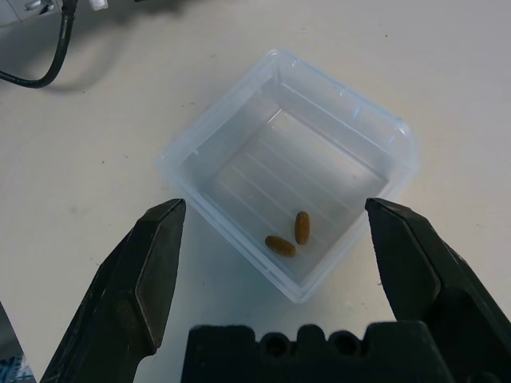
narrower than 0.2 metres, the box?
yes
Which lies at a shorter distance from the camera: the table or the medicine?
the medicine
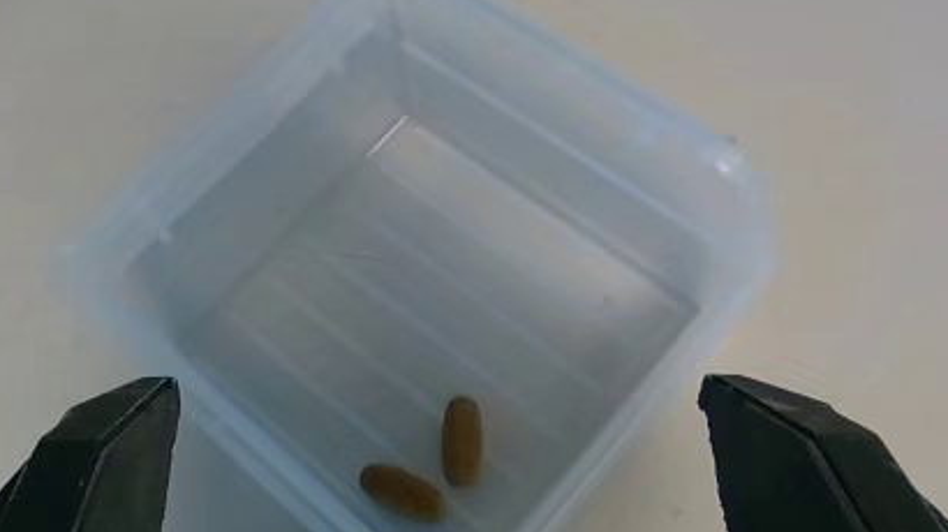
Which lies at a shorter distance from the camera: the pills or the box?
the pills
